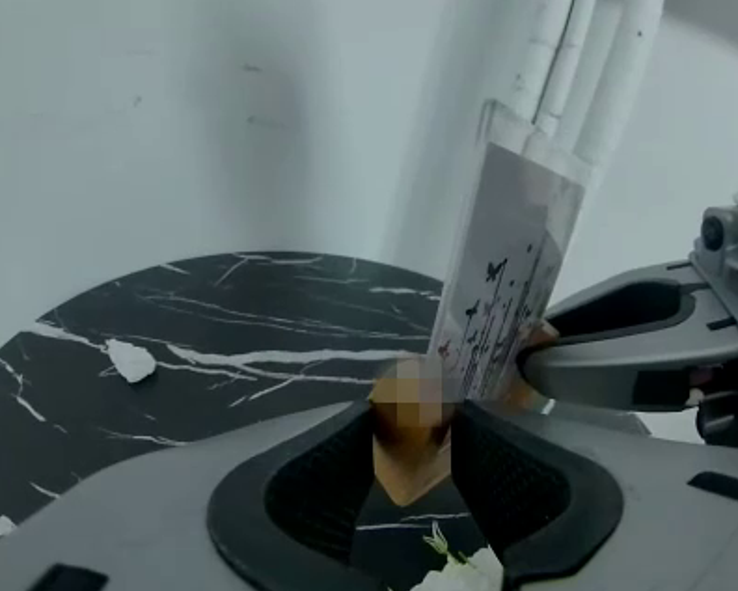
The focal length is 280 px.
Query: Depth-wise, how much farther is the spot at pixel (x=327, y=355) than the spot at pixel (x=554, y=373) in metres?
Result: approx. 0.203 m
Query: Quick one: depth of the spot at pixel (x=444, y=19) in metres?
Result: approx. 0.525 m
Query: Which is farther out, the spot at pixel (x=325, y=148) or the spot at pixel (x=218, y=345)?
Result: the spot at pixel (x=325, y=148)
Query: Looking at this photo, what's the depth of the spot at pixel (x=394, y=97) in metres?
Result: approx. 0.563 m
